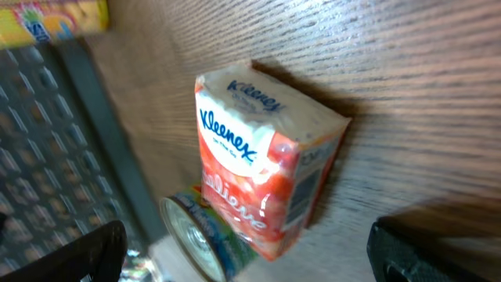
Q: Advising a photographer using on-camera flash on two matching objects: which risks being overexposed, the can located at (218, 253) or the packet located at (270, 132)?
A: the packet
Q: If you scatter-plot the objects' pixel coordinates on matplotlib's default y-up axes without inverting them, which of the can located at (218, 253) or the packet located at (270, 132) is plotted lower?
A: the packet
